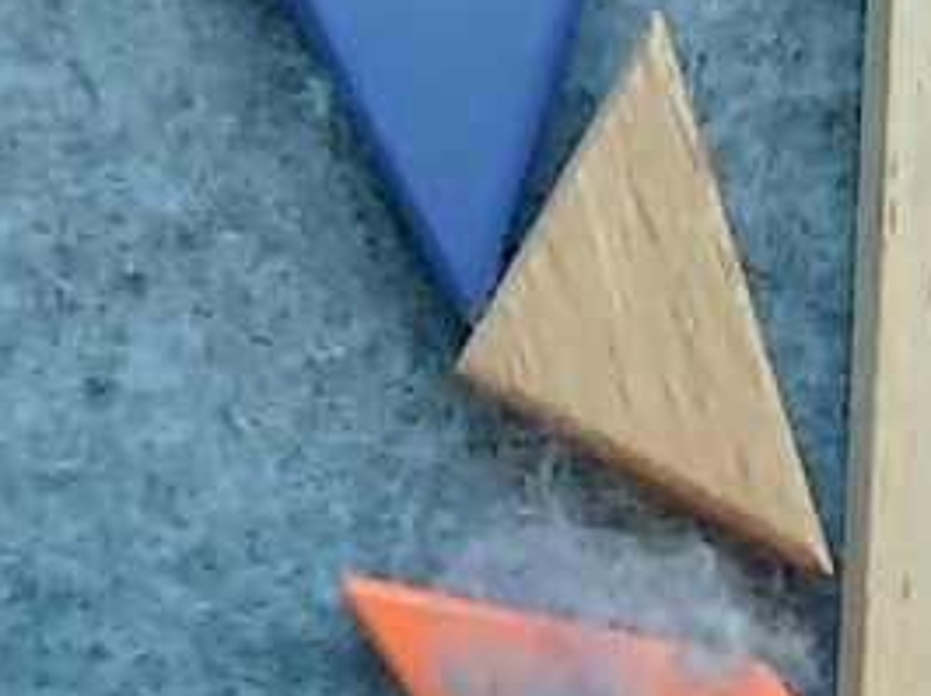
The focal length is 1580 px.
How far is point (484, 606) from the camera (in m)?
0.127
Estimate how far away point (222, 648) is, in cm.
12.8
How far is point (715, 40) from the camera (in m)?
0.136
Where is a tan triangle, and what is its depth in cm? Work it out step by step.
Pixel: (617, 334)
Edge pixels: (468, 379), (746, 294)
Size in the image = √((746 − 468)² + (379 − 294)²) = 291 px
Real size ≈ 2.3 cm
Distance = focal length × real size ÷ size in the image = 1580 × 2.3 ÷ 291 = 12.5 cm
